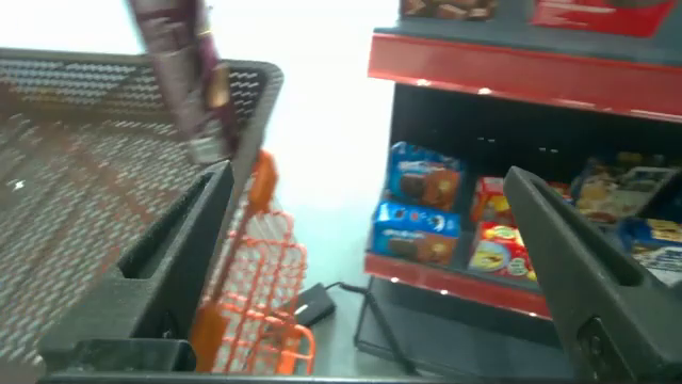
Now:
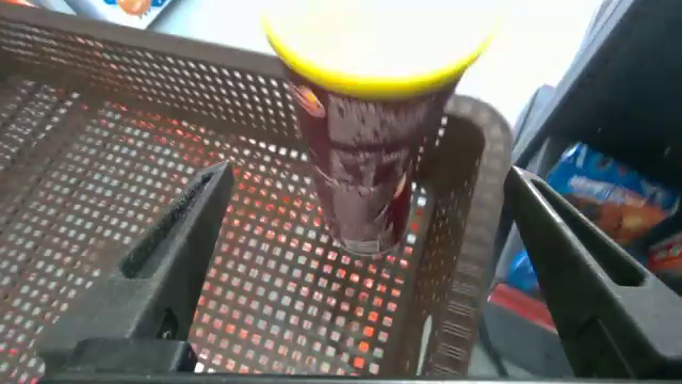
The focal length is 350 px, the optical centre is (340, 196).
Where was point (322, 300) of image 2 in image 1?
hidden
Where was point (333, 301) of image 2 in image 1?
hidden
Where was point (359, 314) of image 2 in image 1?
hidden
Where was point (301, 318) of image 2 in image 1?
hidden
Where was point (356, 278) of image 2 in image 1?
hidden
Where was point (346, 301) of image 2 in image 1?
hidden
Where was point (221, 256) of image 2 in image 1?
[93, 188]
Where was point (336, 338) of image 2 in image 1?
hidden
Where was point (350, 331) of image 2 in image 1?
hidden
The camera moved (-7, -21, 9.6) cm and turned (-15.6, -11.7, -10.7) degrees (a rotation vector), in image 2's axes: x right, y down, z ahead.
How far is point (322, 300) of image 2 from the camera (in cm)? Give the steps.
Same point in image 1: hidden, so can't triangulate
Depth ≈ 28.8 cm
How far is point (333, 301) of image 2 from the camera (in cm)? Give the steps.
Same point in image 1: hidden, so can't triangulate
Depth ≈ 28.7 cm
